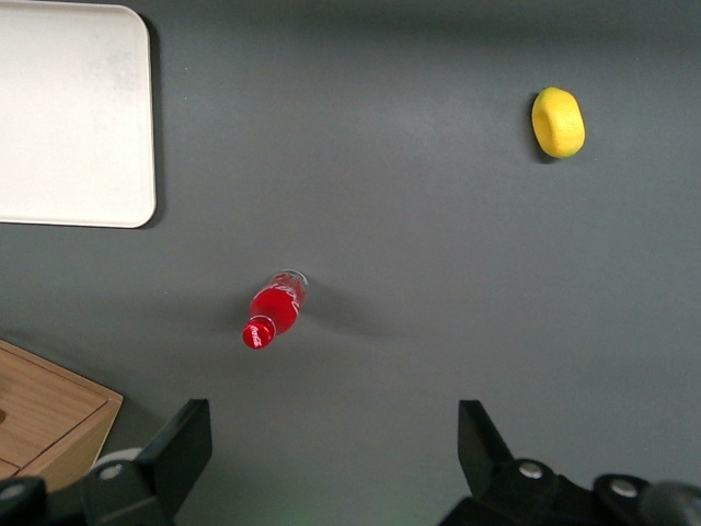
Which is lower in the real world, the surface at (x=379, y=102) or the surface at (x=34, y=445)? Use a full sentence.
Of the surface at (x=379, y=102) and the surface at (x=34, y=445), the surface at (x=379, y=102) is lower.

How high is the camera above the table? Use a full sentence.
The camera is 0.56 meters above the table.

